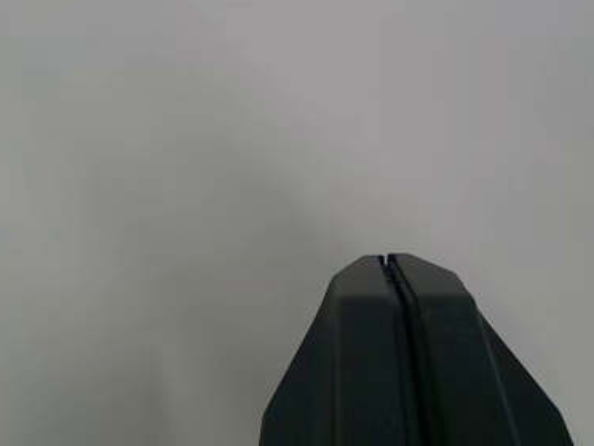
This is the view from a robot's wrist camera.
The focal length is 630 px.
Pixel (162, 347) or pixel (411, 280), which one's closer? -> Pixel (411, 280).
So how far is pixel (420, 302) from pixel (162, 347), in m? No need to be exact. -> 0.08 meters.
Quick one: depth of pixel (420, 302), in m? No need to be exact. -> 0.07 meters.
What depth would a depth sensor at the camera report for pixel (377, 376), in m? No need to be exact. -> 0.06 meters.
